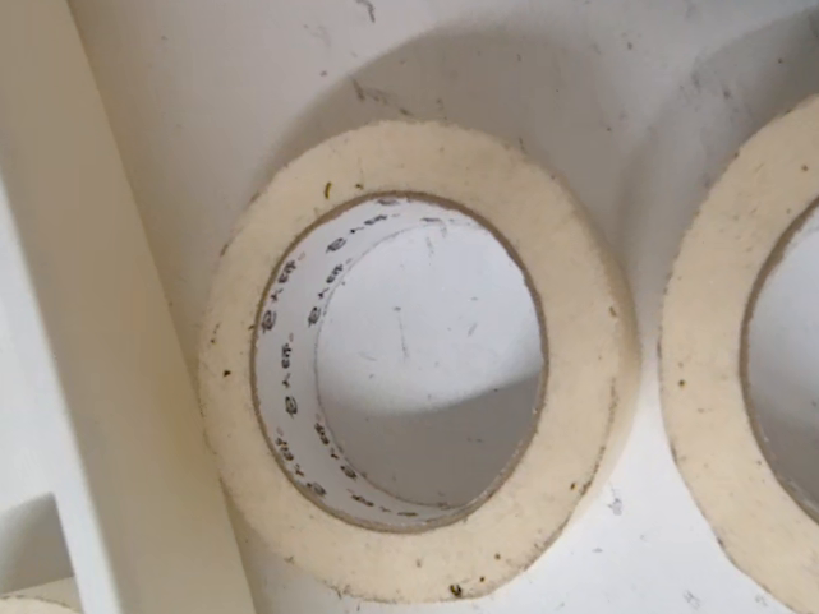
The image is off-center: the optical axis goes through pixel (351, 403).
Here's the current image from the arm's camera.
### What are the coordinates, in centimetres, of the roll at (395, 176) in a camera-centered frame with axes x right, y down, z forward?
0.4, -5.0, 21.6

